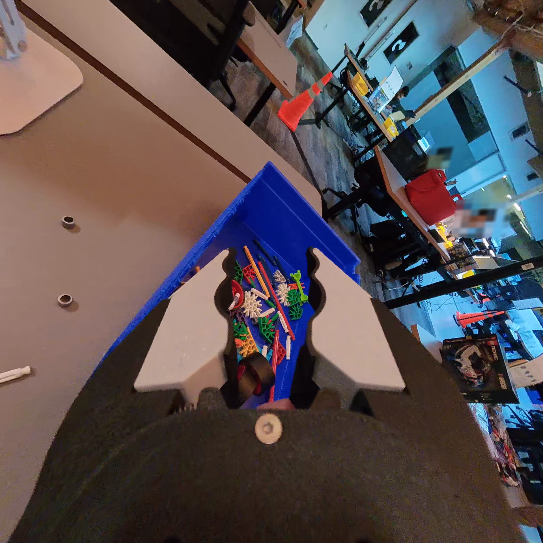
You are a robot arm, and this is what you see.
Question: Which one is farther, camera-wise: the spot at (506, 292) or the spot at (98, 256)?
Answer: The spot at (506, 292)

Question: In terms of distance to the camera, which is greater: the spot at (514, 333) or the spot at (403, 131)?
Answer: The spot at (514, 333)

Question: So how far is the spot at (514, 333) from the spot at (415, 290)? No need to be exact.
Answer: 2.8 m

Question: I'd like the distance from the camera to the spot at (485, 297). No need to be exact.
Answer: 4.6 m

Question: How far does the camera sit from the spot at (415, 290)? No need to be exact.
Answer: 3.1 m

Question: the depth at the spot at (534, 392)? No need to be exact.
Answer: 3.3 m

